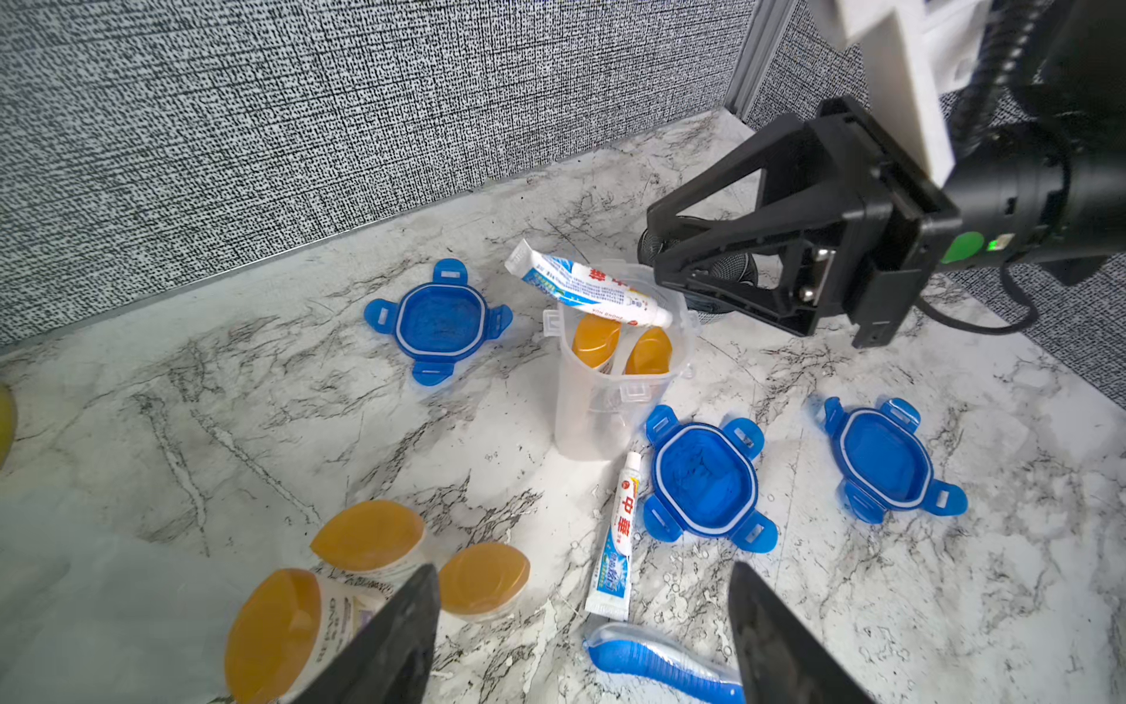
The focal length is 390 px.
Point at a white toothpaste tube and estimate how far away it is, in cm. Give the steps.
Position in the image: (587, 287)
Opposite edges: (580, 310), (597, 269)
Span in the image = √((597 - 580)² + (310 - 269)²) = 44 px
True span ≈ 2.5 cm
Depth = focal length · true span / span in the image = 390 · 2.5 / 44 = 22.2 cm
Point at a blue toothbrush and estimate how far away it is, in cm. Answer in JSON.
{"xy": [658, 664], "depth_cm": 24.0}
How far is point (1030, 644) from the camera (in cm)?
28.6
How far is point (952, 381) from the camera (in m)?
0.400
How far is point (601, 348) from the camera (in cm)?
22.0
